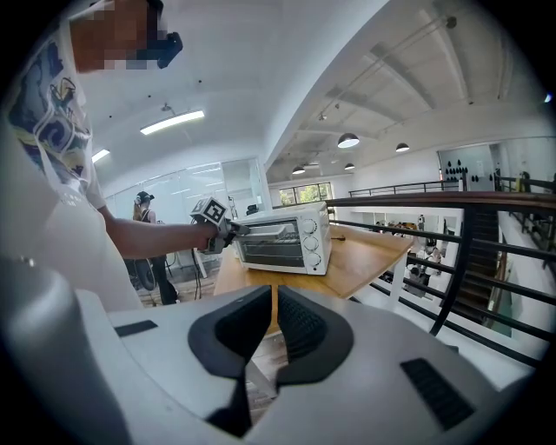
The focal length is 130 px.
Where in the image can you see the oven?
[282, 237]

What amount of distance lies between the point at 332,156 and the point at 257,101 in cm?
440.5

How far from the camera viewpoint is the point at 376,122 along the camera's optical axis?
317.8 centimetres

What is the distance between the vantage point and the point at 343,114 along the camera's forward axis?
2.97m

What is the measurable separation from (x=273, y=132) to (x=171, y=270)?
162.04 inches

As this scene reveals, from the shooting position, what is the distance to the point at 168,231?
275mm

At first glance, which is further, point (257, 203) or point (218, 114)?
point (257, 203)

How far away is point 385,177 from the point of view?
4.49 metres

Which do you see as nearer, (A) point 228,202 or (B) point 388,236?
(B) point 388,236

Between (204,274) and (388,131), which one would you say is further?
(388,131)

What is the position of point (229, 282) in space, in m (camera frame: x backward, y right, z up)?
(-0.588, -0.241, -0.305)

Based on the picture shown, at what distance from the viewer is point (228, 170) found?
135.04 inches

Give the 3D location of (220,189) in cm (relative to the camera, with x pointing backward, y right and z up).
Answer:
(-321.9, -153.4, 83.4)

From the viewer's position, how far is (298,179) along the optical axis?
5.65 m

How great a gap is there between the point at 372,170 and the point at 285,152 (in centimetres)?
396.2

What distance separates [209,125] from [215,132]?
252 mm

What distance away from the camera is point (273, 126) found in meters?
2.29

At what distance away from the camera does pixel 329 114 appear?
9.771ft
